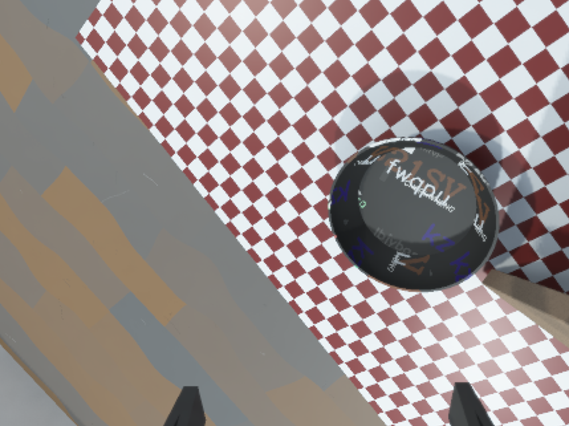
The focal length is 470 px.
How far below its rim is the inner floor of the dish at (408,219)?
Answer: 1.9 centimetres
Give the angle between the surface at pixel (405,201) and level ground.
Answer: 0°
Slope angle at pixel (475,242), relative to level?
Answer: 60°
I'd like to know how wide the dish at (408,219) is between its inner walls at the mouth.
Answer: 7.8 centimetres
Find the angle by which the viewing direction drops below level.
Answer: 55°
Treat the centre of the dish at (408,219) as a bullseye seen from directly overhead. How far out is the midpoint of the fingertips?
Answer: 0.2 centimetres
